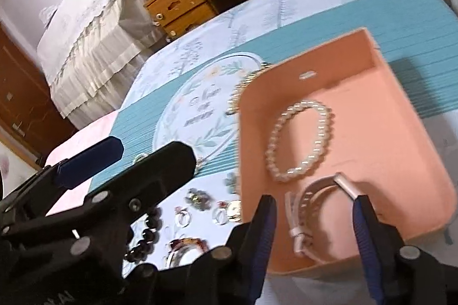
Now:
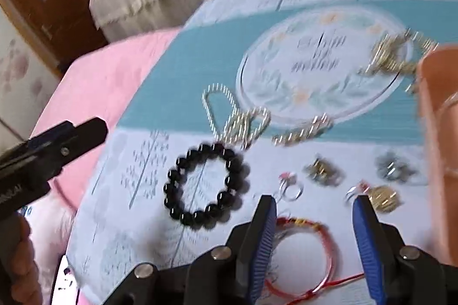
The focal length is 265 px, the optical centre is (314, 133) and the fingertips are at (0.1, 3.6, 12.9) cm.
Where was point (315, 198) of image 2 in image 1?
[198, 221]
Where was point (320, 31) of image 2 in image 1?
[205, 87]
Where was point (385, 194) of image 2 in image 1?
[234, 207]
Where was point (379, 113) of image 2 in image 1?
[236, 143]
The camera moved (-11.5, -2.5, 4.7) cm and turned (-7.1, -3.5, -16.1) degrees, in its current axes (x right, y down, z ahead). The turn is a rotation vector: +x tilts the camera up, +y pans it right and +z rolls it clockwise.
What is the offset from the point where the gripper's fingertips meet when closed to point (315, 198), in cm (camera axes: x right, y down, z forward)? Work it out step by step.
Match in image 1: (198, 221)
Lens distortion: too large to triangulate
Depth by eye ≈ 19.6 cm
Right of the camera = (x - centre x) · depth / focal length = (315 - 314) · 19.6 / 265 = 0.1 cm
Down from the camera = (y - centre y) · depth / focal length = (198 - 133) · 19.6 / 265 = 4.8 cm
Offset = (right, down, depth) - fingertips = (0.1, 4.8, 19.6) - (0.1, 3.6, 12.9) = (0.0, 1.2, 6.7) cm
Is that point where the fingertips would close? no
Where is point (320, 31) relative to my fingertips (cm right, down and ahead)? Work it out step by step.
Match in image 1: (205, 87)
Lens distortion: too large to triangulate
Depth by eye ≈ 31.0 cm
Right of the camera ≈ 0.8 cm
Down from the camera ≈ -12.6 cm
Offset = (right, down, depth) - fingertips = (0.8, -12.6, 31.0) - (0.1, 3.6, 12.9) = (0.7, -16.2, 18.1) cm
Is that point where the fingertips would close? no
